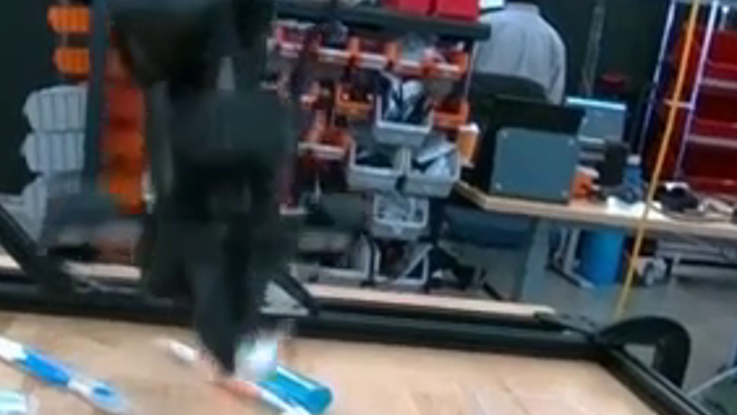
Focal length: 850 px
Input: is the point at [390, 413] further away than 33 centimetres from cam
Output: yes
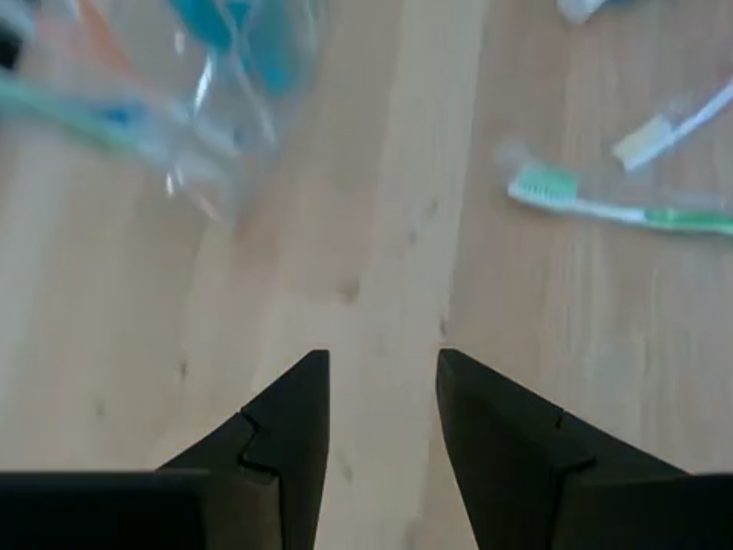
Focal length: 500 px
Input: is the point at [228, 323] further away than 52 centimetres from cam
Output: no
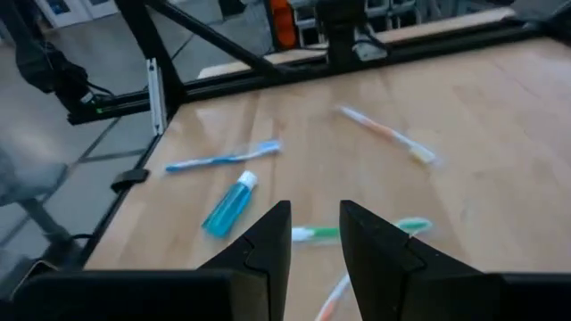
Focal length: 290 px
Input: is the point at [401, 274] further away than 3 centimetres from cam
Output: yes
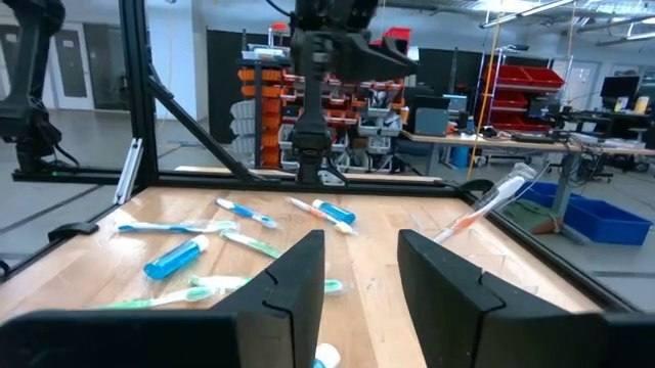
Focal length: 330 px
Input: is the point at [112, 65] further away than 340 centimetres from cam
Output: yes
